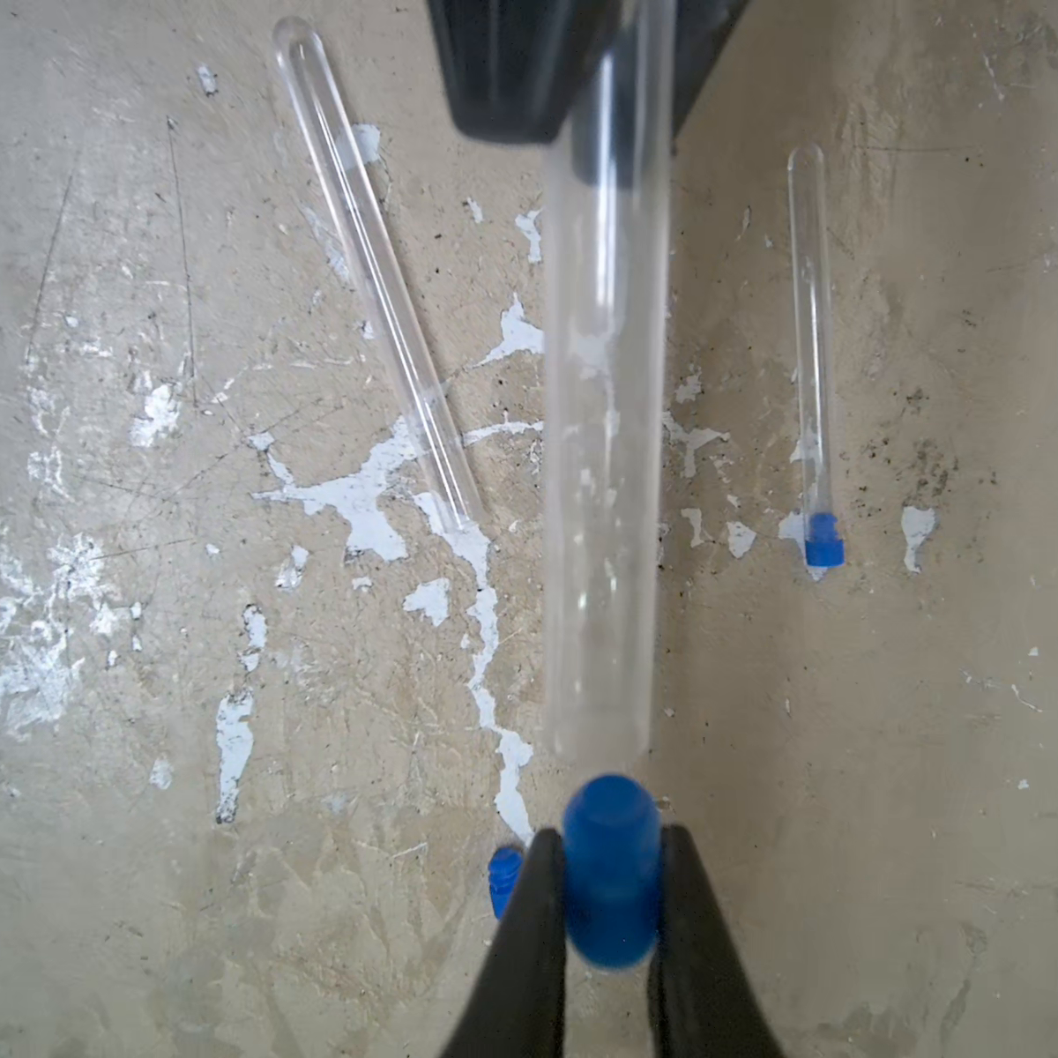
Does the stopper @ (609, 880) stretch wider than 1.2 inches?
No

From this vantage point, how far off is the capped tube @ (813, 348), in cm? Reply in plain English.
The capped tube @ (813, 348) has a depth from the camera of 25.5 centimetres.

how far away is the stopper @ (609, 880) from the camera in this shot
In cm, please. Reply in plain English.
The range from the camera to the stopper @ (609, 880) is 7.9 centimetres.

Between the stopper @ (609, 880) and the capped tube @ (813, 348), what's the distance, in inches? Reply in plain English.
The capped tube @ (813, 348) lies at a distance from the stopper @ (609, 880) of about 9.0 inches.

